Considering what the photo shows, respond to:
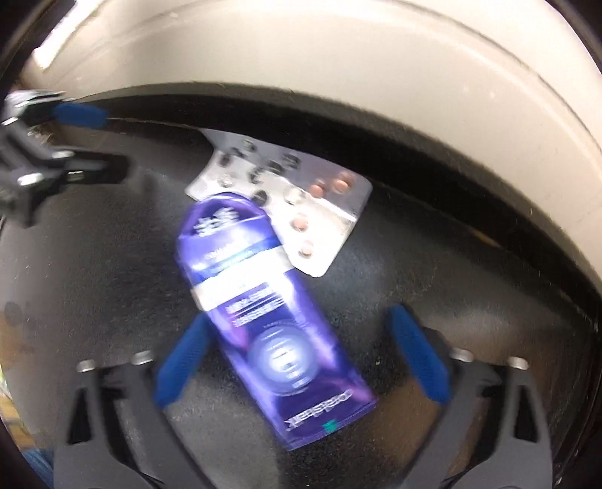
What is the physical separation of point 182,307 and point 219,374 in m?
0.05

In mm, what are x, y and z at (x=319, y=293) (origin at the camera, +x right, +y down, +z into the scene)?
(10, 25, 129)

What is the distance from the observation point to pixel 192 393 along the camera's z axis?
0.11 meters

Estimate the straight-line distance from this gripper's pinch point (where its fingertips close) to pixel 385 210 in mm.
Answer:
85

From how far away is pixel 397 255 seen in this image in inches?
5.32

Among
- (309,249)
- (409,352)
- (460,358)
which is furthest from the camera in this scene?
(309,249)

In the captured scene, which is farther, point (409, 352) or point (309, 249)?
point (309, 249)

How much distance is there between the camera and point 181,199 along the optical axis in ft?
0.52

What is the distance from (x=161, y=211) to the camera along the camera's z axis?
0.509 feet

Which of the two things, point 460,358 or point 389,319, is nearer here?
point 460,358

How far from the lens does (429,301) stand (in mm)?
124

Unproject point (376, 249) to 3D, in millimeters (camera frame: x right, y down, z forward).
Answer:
(46, 1, 137)

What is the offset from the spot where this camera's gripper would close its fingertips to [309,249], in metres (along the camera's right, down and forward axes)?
(0.003, -0.036, 0.007)

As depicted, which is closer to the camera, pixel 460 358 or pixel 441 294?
pixel 460 358

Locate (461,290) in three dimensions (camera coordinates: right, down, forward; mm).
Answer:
(104, 28, 123)

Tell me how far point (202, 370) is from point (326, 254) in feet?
0.34

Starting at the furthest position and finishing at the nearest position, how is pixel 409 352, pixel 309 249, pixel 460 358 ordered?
pixel 309 249
pixel 409 352
pixel 460 358

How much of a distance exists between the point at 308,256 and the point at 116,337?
15.7 cm

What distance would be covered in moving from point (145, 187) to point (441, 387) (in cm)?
24.1

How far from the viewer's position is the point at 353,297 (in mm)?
128

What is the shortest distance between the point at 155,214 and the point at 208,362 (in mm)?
118

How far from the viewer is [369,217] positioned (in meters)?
0.14

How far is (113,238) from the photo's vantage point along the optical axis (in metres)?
0.15

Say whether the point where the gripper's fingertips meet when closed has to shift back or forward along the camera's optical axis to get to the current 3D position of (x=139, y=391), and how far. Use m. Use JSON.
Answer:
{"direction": "back", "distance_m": 0.074}

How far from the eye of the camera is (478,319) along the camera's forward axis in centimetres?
11.6

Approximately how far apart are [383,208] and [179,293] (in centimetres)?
14.6

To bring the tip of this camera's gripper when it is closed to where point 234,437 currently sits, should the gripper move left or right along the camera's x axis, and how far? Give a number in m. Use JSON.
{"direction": "left", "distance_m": 0.042}
